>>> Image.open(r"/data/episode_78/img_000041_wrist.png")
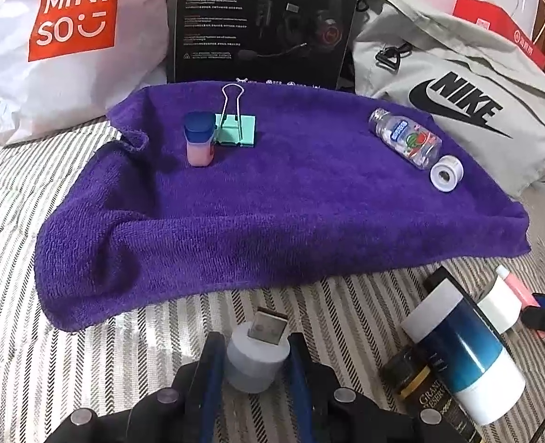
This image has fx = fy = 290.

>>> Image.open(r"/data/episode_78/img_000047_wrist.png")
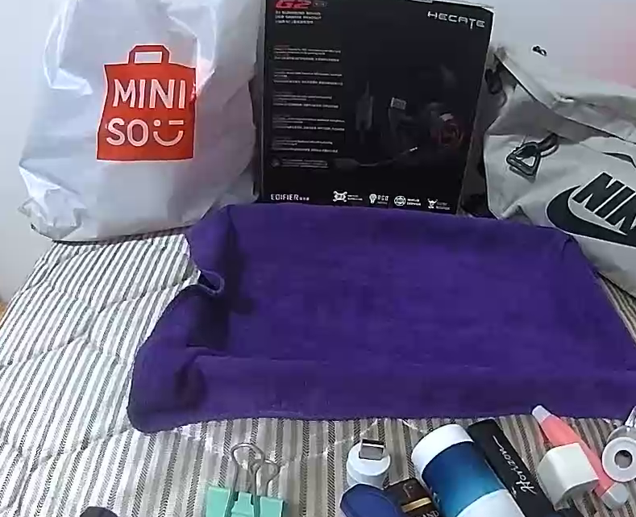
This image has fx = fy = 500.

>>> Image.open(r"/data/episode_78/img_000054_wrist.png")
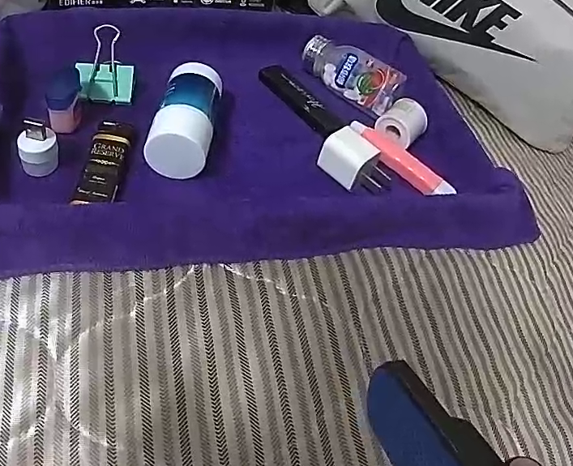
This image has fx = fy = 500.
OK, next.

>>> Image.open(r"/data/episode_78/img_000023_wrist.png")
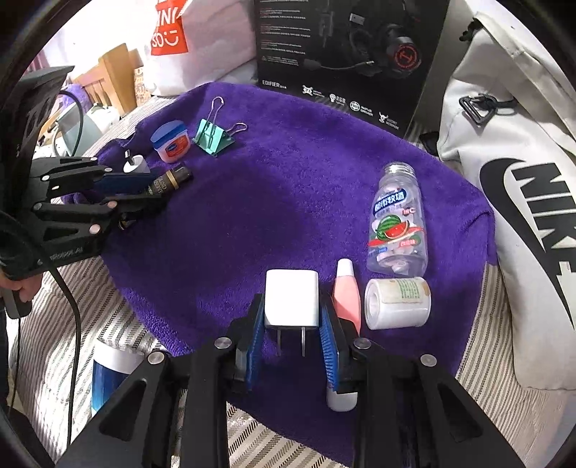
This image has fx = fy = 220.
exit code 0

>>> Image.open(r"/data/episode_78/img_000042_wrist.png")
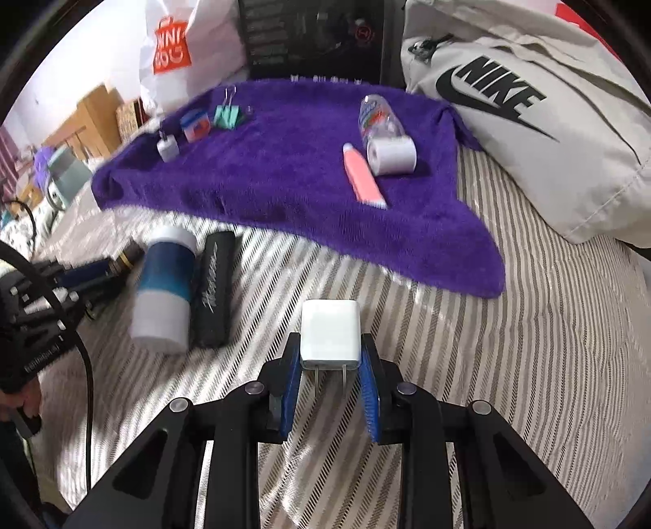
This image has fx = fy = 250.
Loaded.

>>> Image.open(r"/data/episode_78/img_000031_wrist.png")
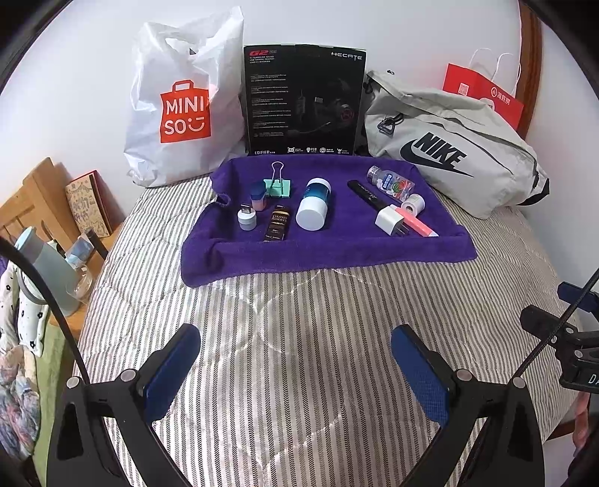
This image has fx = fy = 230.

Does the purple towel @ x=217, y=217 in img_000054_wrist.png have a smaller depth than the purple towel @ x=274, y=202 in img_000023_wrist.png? No.
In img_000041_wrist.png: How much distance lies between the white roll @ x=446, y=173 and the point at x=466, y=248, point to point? 96 mm.
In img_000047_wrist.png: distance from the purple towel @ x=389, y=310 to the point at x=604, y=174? 253 mm.
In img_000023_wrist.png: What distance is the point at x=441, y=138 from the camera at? 174 mm.
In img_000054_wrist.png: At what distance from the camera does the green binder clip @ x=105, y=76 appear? 309 mm.
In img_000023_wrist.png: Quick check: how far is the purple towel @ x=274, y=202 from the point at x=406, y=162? 113 mm.
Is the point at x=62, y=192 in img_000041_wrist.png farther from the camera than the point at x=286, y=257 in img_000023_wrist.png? Yes.
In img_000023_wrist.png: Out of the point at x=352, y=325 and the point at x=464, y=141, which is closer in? The point at x=352, y=325.
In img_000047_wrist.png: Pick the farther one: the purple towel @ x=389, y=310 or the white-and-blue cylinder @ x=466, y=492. The purple towel.
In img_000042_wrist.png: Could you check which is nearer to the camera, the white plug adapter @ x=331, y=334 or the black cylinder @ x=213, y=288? The white plug adapter.
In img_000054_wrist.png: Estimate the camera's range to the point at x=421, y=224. 285 mm.
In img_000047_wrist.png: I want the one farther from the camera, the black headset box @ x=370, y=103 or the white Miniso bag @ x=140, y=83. The black headset box.
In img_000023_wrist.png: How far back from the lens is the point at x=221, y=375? 60 mm.
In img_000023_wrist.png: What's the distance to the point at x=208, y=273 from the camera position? 135 mm.
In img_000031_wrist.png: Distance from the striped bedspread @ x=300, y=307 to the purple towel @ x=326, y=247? 68 mm.
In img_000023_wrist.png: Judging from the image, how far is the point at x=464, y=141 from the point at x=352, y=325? 189 mm.
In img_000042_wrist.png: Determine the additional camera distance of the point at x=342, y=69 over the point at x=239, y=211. 105 mm.
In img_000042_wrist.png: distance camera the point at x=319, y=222 140 mm.
